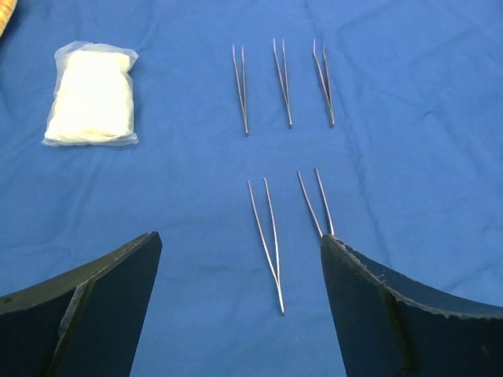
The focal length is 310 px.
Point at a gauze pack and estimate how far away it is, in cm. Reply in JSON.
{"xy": [91, 111], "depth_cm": 30.4}
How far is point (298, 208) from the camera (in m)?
0.313
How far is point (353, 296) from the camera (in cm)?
10.2
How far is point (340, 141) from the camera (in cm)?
34.2
